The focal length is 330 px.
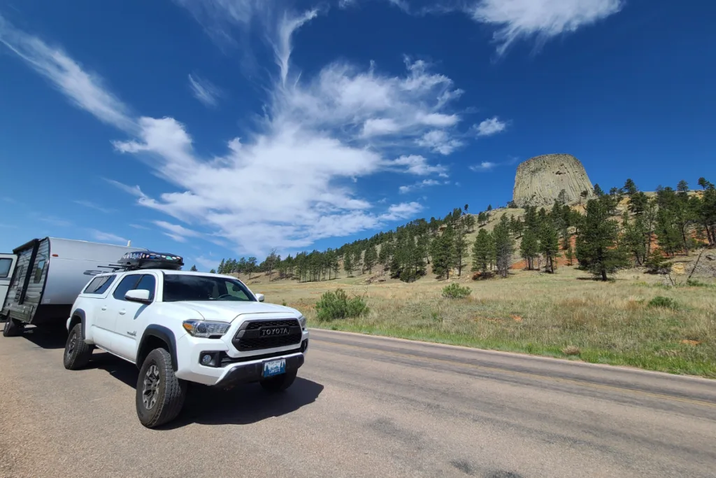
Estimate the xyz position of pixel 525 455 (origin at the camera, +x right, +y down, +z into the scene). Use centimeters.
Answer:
(187, 242, 365)

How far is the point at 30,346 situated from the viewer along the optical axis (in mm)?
9273

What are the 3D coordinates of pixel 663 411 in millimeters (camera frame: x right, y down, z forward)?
(4956, 2798, 5281)

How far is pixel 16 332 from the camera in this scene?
11297 millimetres

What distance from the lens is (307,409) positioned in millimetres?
4859

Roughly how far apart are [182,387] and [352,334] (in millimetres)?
11260

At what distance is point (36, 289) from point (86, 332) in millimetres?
4319

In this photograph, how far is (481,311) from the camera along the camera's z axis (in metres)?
20.4

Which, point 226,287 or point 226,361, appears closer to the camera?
point 226,361

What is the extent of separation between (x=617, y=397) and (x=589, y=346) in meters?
6.92

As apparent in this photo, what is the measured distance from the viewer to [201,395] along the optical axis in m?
5.49

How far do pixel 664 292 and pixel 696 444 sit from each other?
106 ft

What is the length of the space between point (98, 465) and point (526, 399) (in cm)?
611

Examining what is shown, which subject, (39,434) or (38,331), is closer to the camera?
(39,434)

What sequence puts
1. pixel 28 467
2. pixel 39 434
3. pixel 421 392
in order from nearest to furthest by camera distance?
pixel 28 467 → pixel 39 434 → pixel 421 392

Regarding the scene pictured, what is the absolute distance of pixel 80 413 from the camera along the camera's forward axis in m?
4.48

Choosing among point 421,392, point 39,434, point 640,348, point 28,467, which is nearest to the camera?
point 28,467

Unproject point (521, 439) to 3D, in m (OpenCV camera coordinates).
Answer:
(2.04, 2.50, 4.06)

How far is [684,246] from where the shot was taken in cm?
6531

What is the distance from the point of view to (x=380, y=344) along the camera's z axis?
1183cm

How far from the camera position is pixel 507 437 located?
4129 millimetres

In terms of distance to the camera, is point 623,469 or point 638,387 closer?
point 623,469

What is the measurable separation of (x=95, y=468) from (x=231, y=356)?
1529 millimetres
